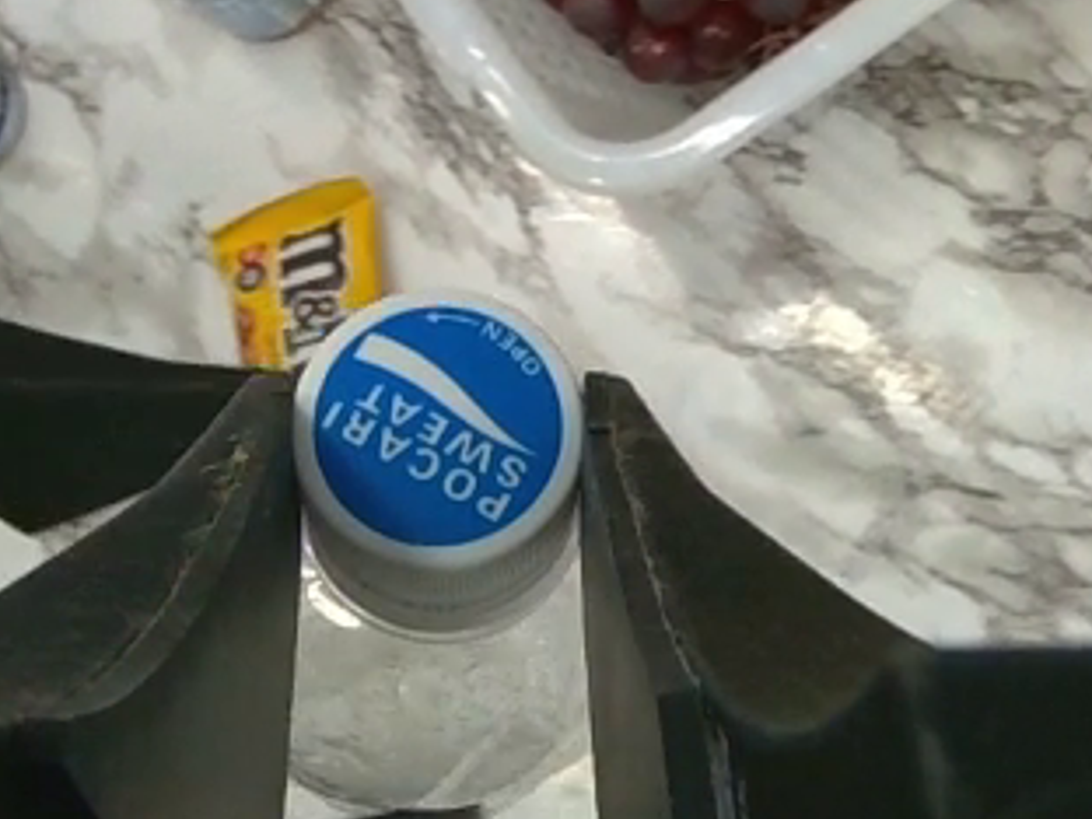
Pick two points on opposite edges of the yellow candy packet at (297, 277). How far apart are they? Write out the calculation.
Actual size ≈ 5.5 cm
Opposite edges: (229, 296), (374, 257)
Size in pixels = √((374 − 229)² + (296 − 257)²) = 150 px
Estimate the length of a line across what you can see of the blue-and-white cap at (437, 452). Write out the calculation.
Actual size ≈ 3.3 cm
Opposite edges: (428, 632), (445, 300)
Size in pixels = √((445 − 428)² + (632 − 300)²) = 332 px
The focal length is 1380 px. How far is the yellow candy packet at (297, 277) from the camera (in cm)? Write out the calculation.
Depth = focal length × actual size ÷ size in pixels = 1380 × 5.5 ÷ 150 = 50.6 cm
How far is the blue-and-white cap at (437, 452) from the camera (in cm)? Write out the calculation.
Depth = focal length × actual size ÷ size in pixels = 1380 × 3.3 ÷ 332 = 13.7 cm
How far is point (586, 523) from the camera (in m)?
0.13
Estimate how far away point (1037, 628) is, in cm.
39.4
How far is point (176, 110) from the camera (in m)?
0.53
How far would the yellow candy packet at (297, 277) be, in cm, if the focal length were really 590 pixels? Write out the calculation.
Depth = focal length × actual size ÷ size in pixels = 590 × 5.5 ÷ 150 = 21.6 cm
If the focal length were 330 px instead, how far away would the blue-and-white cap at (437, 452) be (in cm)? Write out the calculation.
Depth = focal length × actual size ÷ size in pixels = 330 × 3.3 ÷ 332 = 3.3 cm
